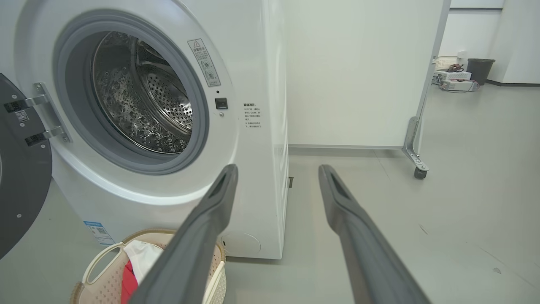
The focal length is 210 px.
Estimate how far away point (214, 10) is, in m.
0.283
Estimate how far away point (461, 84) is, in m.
2.090
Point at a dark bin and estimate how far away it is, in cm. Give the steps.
Pixel: (481, 69)
Edge pixels: (466, 70), (488, 72)
Apparent span = sqrt((488 - 466)**2 + (72 - 70)**2) = 22 px
True span ~ 22.1 cm
Depth = focal length * true span / apparent span = 210 * 22.1 / 22 = 211.0 cm
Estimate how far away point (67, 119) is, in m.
0.421
